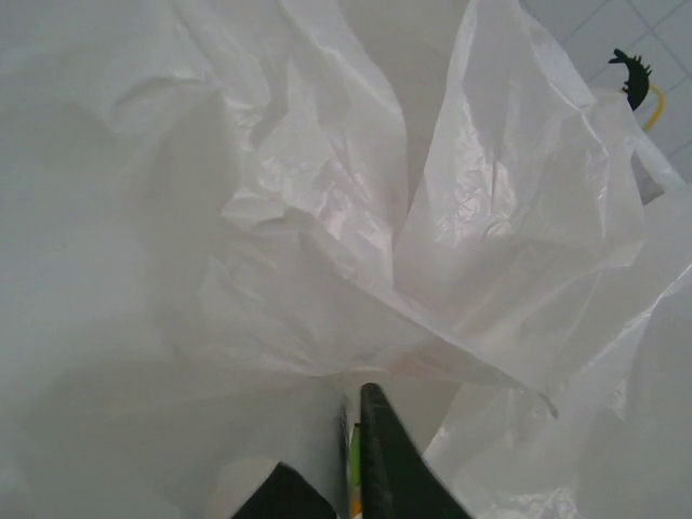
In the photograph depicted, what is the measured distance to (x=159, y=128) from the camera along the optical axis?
22.0cm

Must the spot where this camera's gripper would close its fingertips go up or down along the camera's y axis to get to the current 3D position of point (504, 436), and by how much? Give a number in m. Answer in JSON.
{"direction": "down", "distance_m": 0.057}

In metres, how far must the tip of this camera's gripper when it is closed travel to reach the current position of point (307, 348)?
0.108

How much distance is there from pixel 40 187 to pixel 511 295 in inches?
9.69

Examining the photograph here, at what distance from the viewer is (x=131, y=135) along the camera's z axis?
214 millimetres

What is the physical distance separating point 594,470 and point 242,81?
295mm

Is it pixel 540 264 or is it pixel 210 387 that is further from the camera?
pixel 540 264

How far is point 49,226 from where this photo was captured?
0.638 feet

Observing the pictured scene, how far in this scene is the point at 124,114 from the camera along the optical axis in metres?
0.213

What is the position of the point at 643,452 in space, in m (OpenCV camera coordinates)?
(0.175, 0.112, 0.246)

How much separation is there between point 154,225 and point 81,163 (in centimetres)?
4.6

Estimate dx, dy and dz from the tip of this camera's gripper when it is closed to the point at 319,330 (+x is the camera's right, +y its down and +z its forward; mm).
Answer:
(-13, 0, 107)

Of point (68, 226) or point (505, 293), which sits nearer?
point (68, 226)

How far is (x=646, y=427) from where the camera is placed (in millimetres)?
251

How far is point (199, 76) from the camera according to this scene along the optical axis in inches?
8.93

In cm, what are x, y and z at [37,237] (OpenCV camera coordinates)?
(-14.0, -1.1, 19.1)

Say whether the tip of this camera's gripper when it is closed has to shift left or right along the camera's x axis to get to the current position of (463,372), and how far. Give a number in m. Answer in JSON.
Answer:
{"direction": "right", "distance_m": 0.059}

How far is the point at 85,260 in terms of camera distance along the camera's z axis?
0.197 meters

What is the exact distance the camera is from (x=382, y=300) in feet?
0.667

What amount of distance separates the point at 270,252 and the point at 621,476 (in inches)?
9.27

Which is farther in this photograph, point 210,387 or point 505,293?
point 505,293

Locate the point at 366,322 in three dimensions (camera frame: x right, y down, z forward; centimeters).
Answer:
(1.0, 2.9, 20.4)

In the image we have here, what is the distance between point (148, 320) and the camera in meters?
0.199

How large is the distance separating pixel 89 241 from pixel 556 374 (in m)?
0.252

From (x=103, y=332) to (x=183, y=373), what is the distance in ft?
0.130
